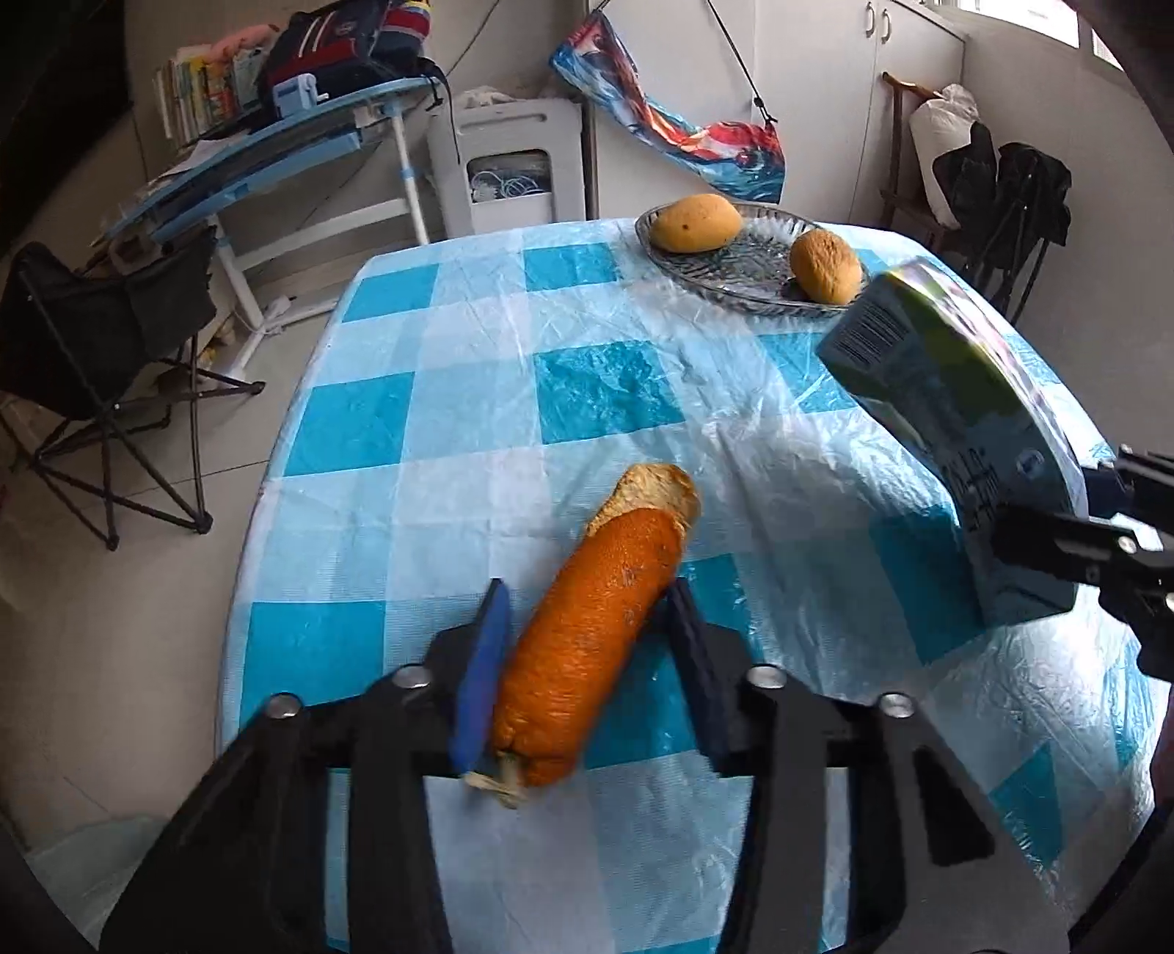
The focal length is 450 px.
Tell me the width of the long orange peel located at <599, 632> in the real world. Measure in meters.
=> 0.026 m
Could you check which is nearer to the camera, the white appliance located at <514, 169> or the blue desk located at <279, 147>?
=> the blue desk
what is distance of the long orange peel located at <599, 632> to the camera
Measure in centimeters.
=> 10.3 cm
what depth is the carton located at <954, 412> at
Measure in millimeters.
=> 93 mm
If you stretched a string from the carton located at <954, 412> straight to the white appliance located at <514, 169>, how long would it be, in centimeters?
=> 108.9 cm
